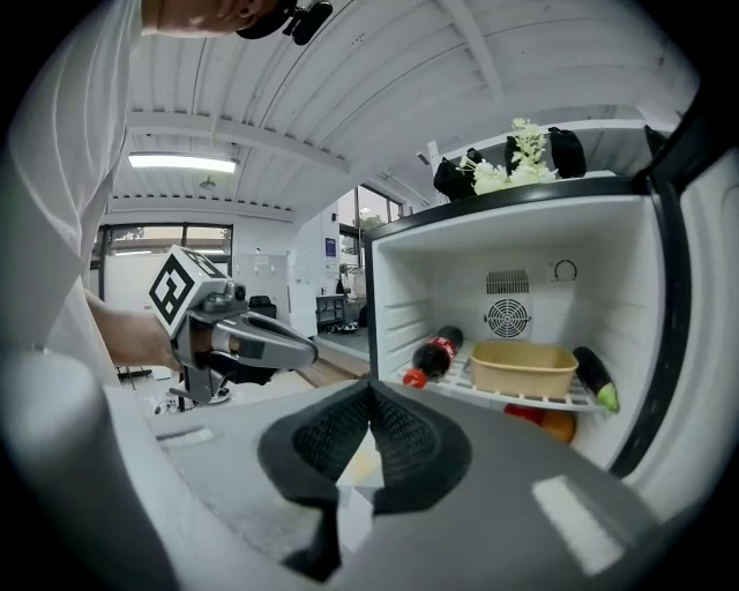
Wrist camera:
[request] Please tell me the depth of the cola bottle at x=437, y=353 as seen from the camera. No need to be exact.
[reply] 253 mm.
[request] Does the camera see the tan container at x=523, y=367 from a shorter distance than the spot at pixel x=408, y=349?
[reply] Yes.
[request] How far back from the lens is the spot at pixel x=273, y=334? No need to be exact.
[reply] 160 mm.
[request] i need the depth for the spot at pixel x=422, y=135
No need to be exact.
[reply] 1424 mm.
